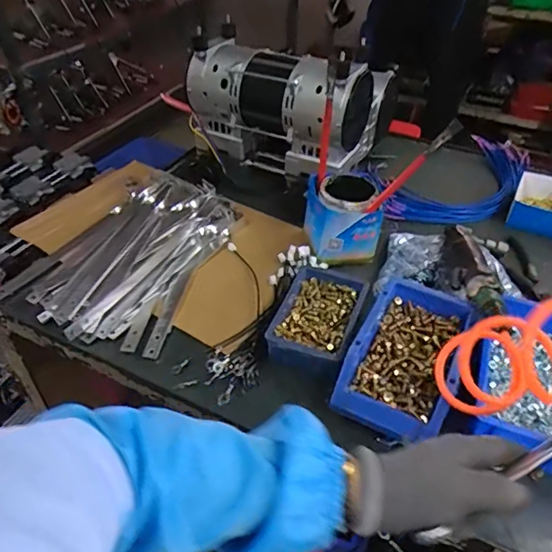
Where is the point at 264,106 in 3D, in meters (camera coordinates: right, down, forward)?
(-0.021, -0.295, 0.865)

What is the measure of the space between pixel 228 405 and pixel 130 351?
145 mm

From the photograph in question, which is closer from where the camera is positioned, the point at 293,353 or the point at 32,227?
the point at 293,353

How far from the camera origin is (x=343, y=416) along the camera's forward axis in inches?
21.29

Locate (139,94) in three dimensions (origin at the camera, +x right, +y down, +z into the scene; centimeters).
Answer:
(-68.8, -91.4, 249.8)

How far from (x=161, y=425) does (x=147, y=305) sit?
1.076ft

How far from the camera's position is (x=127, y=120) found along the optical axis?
2.582 metres

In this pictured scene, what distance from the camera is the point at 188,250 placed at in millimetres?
749

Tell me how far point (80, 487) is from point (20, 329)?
0.460 m

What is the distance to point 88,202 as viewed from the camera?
0.853m

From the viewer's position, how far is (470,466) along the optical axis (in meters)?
0.369

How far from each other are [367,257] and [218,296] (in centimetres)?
24.1

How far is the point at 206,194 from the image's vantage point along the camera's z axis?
32.21 inches

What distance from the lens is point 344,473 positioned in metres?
0.365

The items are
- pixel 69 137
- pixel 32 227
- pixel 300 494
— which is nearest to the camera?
pixel 300 494

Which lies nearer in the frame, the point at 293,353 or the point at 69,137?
the point at 293,353

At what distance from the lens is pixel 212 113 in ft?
2.884

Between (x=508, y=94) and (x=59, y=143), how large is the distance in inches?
86.05

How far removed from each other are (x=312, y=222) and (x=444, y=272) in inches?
8.11

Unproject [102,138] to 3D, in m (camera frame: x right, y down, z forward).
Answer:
(-0.867, -0.688, 2.475)

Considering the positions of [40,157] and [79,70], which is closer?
[40,157]

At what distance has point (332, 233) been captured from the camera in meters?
0.708

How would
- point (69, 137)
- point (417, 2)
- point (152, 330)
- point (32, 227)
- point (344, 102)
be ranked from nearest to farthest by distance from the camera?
point (152, 330), point (344, 102), point (32, 227), point (417, 2), point (69, 137)
